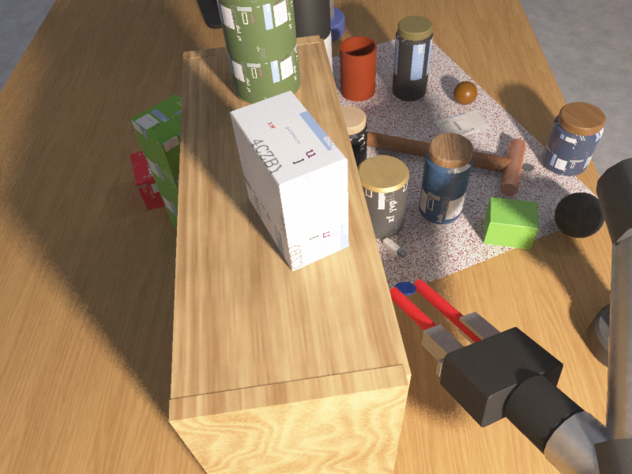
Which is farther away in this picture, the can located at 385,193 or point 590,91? That's point 590,91.
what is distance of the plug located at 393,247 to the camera About 79.7 cm.
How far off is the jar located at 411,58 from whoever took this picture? Roughly 94.8 cm.
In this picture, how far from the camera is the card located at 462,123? It's roughly 97.7 cm from the lens.
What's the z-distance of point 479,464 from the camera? That's 61.3 cm.
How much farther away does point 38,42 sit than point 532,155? Estimated 32.0 cm.
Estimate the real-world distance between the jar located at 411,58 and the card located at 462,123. Somewhere around 14.8 cm.
